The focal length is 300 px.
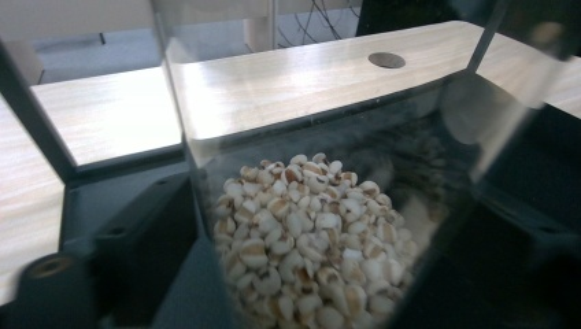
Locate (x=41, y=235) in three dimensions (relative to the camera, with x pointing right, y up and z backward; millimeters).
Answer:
(-137, -40, -163)

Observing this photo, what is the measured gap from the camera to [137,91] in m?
0.297

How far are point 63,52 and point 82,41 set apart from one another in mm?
221

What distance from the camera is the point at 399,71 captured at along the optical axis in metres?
0.358

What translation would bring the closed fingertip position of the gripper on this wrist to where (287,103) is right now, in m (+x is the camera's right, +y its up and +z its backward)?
(-0.013, 0.066, -0.177)

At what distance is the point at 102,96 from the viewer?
287 mm

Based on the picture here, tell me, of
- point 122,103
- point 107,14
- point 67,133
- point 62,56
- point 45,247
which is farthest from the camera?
point 62,56

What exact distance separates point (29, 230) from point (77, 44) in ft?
9.056

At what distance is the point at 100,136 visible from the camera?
0.241m

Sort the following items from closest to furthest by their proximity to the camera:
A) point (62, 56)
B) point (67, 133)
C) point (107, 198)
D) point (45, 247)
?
point (45, 247) < point (107, 198) < point (67, 133) < point (62, 56)

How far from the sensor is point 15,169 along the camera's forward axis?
7.95 inches

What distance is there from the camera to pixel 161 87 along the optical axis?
1.002 ft

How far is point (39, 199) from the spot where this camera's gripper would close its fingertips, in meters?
0.180

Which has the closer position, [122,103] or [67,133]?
[67,133]

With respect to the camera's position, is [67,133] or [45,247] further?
[67,133]

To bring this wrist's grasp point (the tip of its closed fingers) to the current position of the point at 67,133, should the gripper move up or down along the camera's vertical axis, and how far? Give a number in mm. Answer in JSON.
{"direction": "up", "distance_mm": 32}

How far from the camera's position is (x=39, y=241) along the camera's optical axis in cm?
16.0

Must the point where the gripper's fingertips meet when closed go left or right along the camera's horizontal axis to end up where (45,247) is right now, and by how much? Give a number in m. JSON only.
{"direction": "left", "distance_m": 0.141}

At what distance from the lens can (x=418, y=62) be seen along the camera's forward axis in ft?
1.257

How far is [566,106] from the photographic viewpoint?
30.7cm

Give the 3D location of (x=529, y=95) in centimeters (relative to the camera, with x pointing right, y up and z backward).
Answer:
(26.2, 7.5, -32.0)

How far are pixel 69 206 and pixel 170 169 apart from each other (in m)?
0.061

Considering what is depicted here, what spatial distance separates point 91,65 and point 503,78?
240.2 cm

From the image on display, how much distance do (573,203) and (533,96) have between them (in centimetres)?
17.4

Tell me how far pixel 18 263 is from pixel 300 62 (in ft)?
1.051

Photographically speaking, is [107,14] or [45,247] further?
[107,14]

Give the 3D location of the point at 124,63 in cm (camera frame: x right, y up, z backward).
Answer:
(-115.5, 70.2, -206.4)
